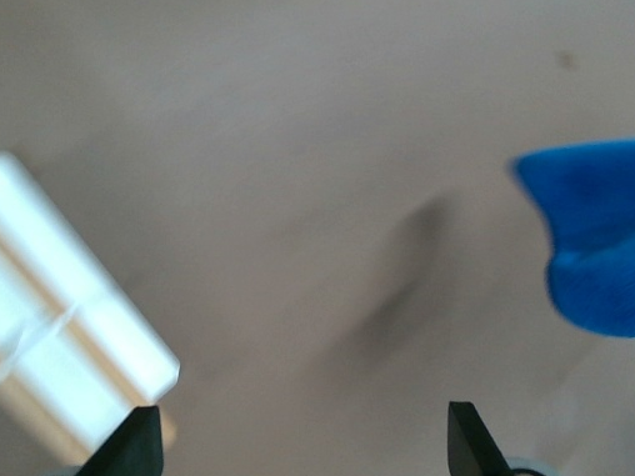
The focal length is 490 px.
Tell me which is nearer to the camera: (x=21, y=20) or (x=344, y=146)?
(x=21, y=20)

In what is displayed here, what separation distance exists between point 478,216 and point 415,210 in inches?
3.96

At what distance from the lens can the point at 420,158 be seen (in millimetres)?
580

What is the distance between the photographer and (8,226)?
1.290 feet

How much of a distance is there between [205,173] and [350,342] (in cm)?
24.3

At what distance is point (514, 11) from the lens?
0.642 meters

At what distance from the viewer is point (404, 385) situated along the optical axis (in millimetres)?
578

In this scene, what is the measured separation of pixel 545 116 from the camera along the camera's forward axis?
2.204ft

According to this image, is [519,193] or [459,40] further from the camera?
[519,193]

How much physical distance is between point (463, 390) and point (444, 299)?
0.407 feet

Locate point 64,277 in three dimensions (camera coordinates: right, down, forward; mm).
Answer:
(-211, 33, 412)

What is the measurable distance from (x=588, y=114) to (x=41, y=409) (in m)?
0.768

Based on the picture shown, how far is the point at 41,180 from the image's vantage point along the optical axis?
0.413 meters

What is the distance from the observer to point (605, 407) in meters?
0.745

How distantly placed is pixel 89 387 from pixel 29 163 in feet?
0.644

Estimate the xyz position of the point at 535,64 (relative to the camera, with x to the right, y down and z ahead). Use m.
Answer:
(0.307, -0.245, 0.662)

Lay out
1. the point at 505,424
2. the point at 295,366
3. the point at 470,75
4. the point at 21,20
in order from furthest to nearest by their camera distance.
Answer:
the point at 505,424, the point at 470,75, the point at 295,366, the point at 21,20

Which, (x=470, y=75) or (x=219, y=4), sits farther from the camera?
(x=470, y=75)

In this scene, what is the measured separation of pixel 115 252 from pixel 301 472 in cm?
30.1

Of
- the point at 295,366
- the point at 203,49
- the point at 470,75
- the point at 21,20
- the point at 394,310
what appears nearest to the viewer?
the point at 21,20

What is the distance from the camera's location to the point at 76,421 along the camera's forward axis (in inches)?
13.33

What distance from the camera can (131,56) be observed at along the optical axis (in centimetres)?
44.1

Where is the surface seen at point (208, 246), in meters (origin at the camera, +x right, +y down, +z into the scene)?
(-0.105, 0.008, 0.474)
